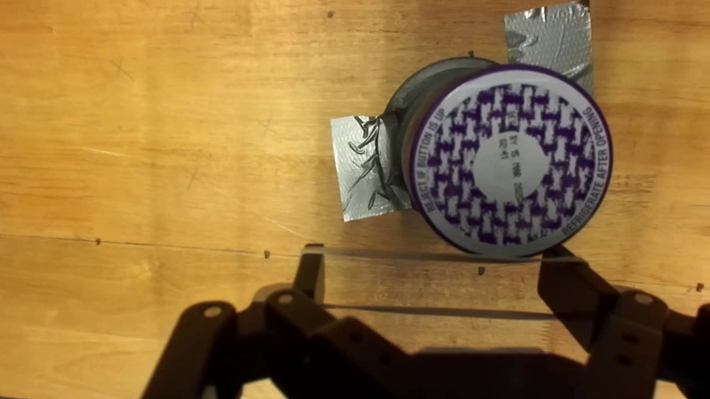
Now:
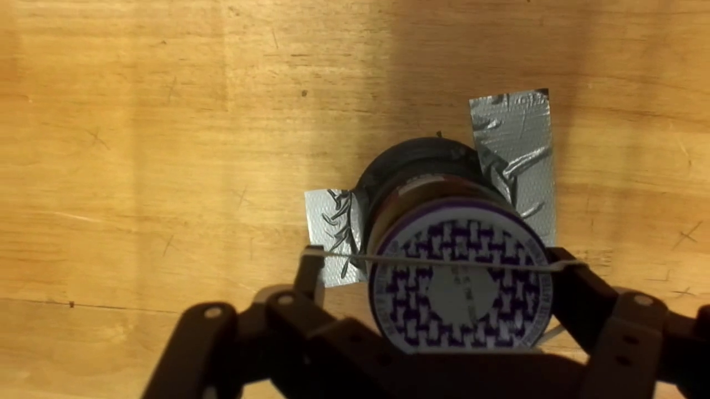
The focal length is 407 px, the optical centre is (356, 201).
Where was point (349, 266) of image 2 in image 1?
[377, 197]
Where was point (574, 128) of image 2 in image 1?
[616, 43]
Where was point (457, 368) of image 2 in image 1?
on the gripper
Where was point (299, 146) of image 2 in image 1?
[325, 71]
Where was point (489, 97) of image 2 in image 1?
[525, 12]
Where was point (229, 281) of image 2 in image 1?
[254, 214]
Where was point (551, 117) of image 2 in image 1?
[592, 31]
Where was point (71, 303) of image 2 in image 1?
[98, 241]
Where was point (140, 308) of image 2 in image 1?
[165, 244]
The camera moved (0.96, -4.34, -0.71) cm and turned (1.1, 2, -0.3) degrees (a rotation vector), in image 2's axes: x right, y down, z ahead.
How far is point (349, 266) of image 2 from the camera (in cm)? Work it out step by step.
In image 1: (377, 197)
Lens distortion: small
Without the rotation = (377, 197) rotated by (-1.1, -2, 0.3) degrees = (363, 205)
Disparity in y = 205 - 266 = -61 px
Pixels from centre = 205 - 201 = 4 px
Depth = (focal length × move down - pixels from centre × move ahead) / disparity = (407 × (-4.34) - 4 × (-0.71)) / (-61) = (-1766.38 - (-2.84)) / (-61) = -1763.54 / (-61) = 28.9 cm
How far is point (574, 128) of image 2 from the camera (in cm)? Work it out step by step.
In image 1: (616, 43)
Lens distortion: small
Without the rotation = (616, 43) rotated by (-1.1, -2, 0.3) degrees = (595, 56)
Disparity in y = 56 - 128 = -72 px
Pixels from centre = 56 - 201 = -145 px
Depth = (focal length × move down - pixels from centre × move ahead) / disparity = (407 × (-4.34) - (-145) × (-0.71)) / (-72) = (-1766.38 - 102.95) / (-72) = -1869.33 / (-72) = 26.0 cm
